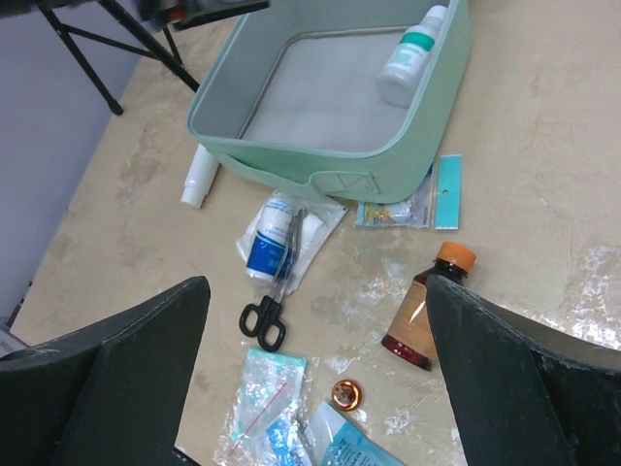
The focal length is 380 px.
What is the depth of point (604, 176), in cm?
30.3
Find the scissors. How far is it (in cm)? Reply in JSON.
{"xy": [268, 311], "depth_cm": 38.9}
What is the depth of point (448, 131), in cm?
37.6
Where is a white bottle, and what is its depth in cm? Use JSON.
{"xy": [400, 77], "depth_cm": 35.5}
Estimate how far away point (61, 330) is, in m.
0.54
